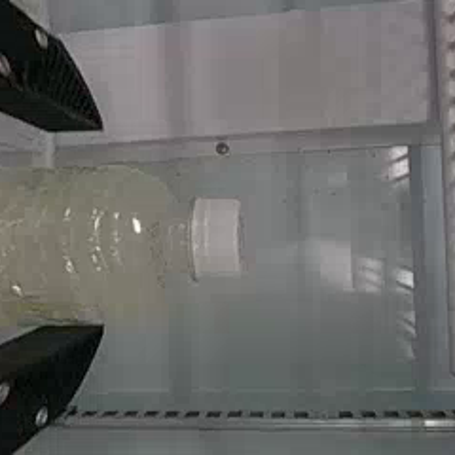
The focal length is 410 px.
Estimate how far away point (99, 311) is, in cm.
15.1
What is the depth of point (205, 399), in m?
0.309
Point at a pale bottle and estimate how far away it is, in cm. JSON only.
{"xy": [110, 243], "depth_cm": 14.2}
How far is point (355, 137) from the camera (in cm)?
29.0
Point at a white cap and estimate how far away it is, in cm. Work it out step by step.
Position in the image: (217, 236)
Edge pixels: (216, 200), (216, 273)
Size in pixels = 273 - 200 = 73 px
Real size ≈ 2.7 cm
Distance from the camera = focal length × real size / size in pixels = 410 × 2.7 / 73 = 15.2 cm
